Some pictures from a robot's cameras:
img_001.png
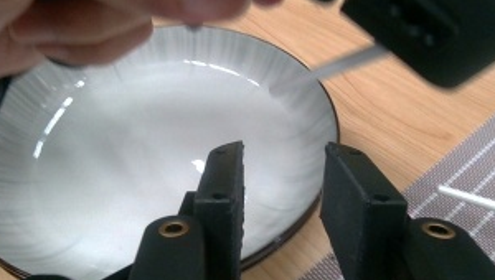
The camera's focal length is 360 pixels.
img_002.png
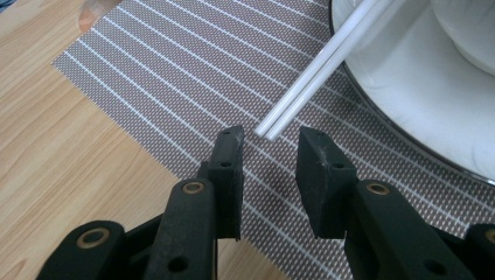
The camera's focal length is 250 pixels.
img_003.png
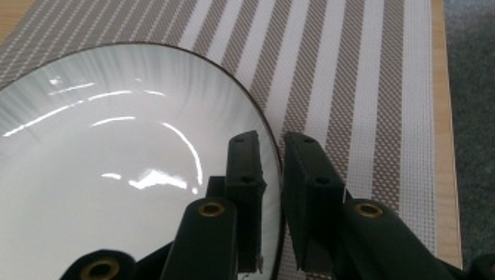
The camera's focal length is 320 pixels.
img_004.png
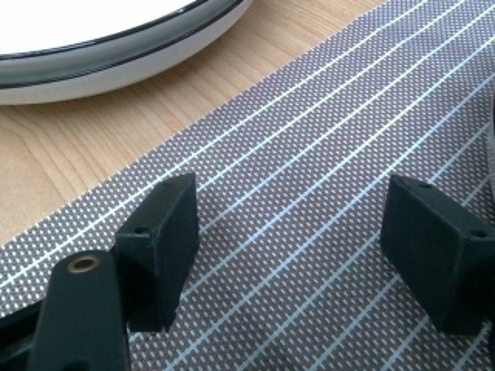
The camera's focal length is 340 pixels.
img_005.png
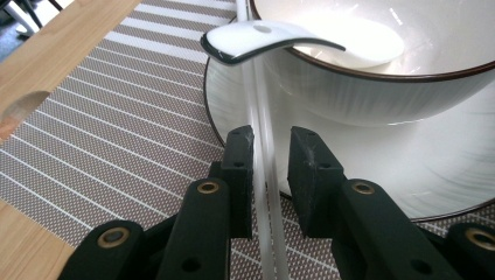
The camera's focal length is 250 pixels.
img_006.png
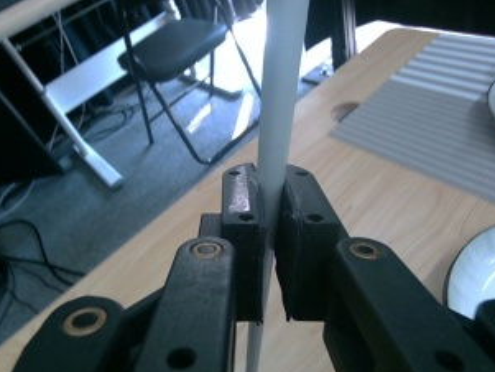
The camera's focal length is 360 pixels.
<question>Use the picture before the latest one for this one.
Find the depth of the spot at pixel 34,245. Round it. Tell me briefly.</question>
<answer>About 15 centimetres from the camera.</answer>
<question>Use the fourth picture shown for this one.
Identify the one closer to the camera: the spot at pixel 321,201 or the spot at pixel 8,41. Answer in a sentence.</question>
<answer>It's the spot at pixel 321,201.</answer>
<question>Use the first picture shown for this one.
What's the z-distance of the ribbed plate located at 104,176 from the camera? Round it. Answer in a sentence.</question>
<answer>It's roughly 19 centimetres from the lens.</answer>
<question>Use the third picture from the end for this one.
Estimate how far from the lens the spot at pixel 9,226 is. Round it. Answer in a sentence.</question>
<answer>It's roughly 11 centimetres from the lens.</answer>
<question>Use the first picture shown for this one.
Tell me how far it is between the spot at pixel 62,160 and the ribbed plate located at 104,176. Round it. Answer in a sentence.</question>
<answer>I get 3 centimetres.</answer>
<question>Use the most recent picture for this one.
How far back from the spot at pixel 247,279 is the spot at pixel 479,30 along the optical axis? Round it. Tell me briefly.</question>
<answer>by 126 centimetres</answer>
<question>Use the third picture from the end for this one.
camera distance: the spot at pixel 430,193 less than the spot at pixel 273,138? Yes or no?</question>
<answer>Yes.</answer>
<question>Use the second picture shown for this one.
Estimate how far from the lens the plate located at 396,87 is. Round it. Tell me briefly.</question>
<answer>Estimated at 12 centimetres.</answer>
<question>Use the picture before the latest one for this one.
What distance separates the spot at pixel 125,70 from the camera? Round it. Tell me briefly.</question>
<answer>21 centimetres.</answer>
